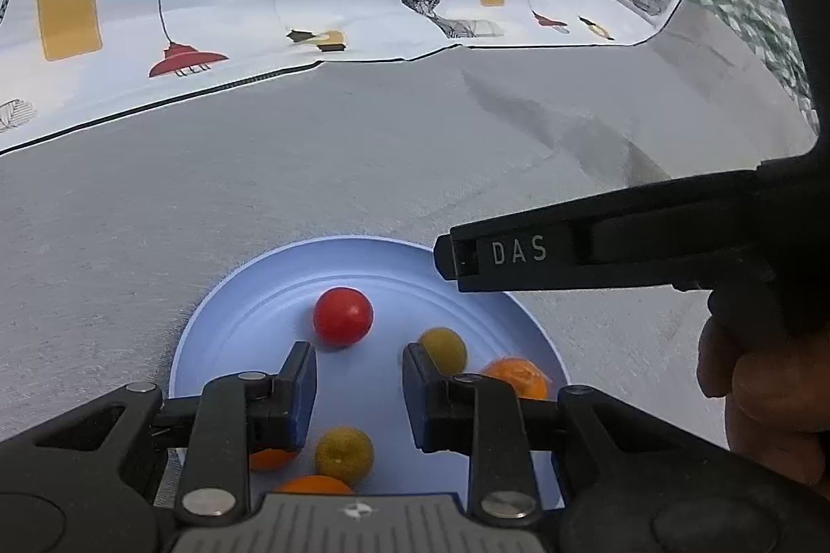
Could you tell me whether the red fruit at (x=343, y=316) would fit into a gap 70mm wide? Reply YES or NO. -> YES
